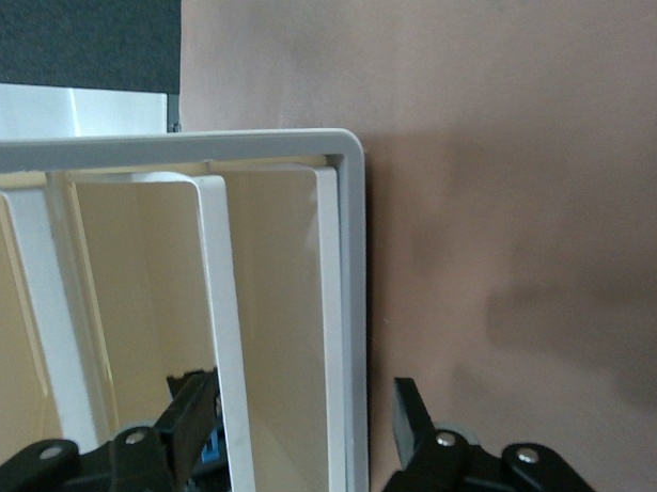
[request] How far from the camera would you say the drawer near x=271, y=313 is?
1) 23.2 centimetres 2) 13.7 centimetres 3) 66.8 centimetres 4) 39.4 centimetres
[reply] 1)
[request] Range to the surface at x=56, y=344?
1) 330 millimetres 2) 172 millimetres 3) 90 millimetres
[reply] 2)
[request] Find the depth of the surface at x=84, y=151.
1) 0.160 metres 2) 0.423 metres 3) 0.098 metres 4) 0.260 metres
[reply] 1)
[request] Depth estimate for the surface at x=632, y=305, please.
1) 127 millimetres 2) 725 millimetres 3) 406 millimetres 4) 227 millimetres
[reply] 1)
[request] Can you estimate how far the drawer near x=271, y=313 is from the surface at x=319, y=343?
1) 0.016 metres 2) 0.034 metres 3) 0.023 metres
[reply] 2)
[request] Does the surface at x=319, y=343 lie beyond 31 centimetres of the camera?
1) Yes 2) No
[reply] 2)
